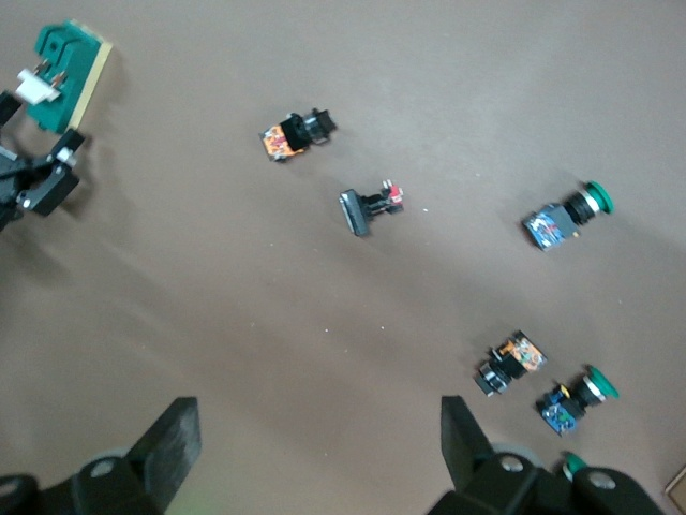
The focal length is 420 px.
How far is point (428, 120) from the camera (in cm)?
44.0
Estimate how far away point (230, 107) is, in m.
0.470
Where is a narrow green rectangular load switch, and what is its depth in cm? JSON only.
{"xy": [58, 90], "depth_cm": 46.2}
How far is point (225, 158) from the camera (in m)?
0.483
